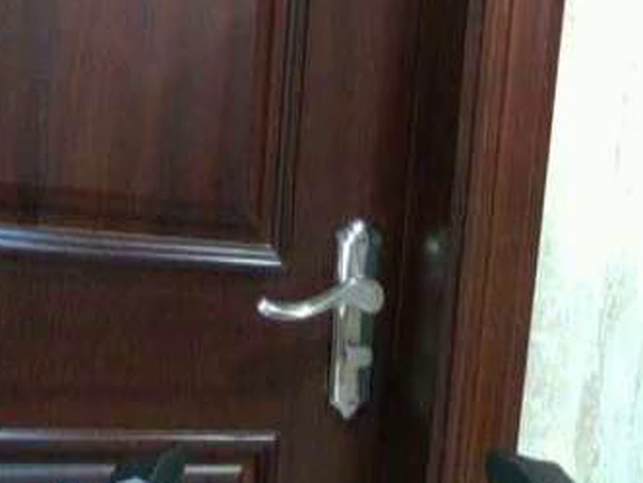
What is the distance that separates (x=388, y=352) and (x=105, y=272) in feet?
0.878

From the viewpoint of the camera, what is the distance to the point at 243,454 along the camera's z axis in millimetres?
595

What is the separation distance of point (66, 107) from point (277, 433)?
292 millimetres

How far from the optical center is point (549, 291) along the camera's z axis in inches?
22.10

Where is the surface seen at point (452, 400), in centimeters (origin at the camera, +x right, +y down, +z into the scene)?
(11.1, 10.1, 53.8)

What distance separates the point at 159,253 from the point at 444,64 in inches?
11.13

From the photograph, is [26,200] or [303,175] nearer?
[26,200]

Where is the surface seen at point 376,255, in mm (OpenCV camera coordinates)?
(53, 9, 606)

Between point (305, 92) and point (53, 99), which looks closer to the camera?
point (53, 99)

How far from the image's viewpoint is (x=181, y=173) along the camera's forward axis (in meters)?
0.564

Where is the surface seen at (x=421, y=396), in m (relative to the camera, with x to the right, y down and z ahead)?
(0.090, 0.104, 0.571)

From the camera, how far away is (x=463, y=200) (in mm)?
533

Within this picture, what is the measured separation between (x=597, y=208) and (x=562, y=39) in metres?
0.116

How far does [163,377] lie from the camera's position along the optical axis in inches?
22.44

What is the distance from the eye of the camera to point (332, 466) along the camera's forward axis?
0.617 metres

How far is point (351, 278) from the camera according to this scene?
0.602 metres

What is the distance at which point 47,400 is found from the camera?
1.794ft

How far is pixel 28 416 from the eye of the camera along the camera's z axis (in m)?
0.544

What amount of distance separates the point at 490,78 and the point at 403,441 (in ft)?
0.845

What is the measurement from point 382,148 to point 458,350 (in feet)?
0.534

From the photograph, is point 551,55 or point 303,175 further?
point 303,175
